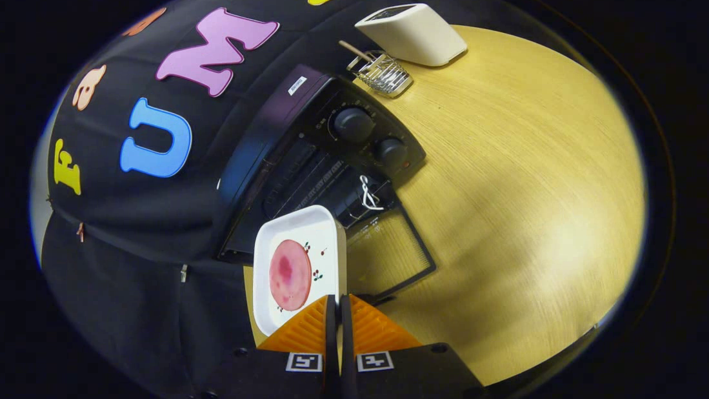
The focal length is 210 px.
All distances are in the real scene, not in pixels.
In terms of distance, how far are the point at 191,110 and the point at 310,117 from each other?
63.4cm

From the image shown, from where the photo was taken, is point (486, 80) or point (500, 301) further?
point (486, 80)

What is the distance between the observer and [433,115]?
31.4 cm

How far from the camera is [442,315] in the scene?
0.20 metres

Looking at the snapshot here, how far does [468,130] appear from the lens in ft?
0.85

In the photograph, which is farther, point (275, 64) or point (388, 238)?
point (275, 64)

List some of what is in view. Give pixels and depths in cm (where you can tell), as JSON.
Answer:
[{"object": "black toaster oven", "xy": [309, 144], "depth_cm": 19.8}, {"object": "white square dish", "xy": [274, 241]}, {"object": "wooden table", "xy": [516, 215], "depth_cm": 18.2}, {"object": "white box-shaped appliance", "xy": [414, 33]}, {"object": "small wire basket", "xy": [382, 73]}]

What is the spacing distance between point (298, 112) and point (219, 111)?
590 millimetres

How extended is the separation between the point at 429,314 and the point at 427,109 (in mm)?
361

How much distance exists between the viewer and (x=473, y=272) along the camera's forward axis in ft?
0.64

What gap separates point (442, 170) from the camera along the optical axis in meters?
0.27

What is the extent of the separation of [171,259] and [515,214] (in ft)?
3.56

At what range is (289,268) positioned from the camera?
0.640 ft

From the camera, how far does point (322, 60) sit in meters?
0.55

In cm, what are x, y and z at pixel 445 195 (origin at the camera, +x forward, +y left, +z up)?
(25.8, -11.8, 0.7)

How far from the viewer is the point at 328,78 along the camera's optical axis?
15.3cm

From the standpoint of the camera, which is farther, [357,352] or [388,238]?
[388,238]

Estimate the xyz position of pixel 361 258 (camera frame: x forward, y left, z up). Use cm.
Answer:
(31.4, -1.2, -10.4)
